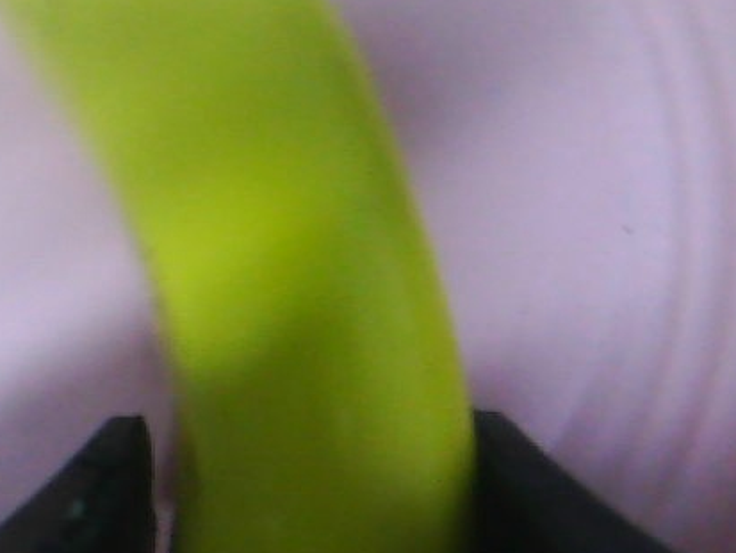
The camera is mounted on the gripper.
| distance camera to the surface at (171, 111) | 13 cm |
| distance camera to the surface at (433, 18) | 14 cm |
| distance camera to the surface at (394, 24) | 14 cm |
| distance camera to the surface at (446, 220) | 14 cm |
